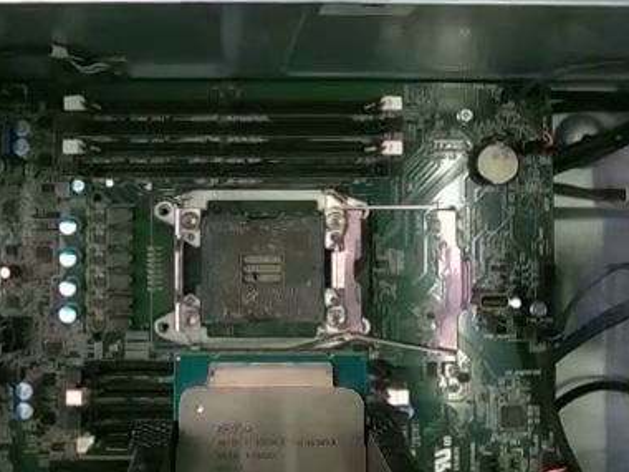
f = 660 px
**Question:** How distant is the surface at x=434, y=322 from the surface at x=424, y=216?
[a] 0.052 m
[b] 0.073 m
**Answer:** a

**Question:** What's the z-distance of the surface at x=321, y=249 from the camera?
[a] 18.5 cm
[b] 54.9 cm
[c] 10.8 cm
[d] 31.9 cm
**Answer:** d

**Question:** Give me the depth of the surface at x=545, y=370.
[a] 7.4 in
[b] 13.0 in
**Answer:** b

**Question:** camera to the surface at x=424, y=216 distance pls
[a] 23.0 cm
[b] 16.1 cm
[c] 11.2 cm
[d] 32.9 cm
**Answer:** d

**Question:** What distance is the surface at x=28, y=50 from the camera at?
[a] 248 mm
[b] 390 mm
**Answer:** a

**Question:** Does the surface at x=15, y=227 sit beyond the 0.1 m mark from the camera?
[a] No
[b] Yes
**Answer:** b

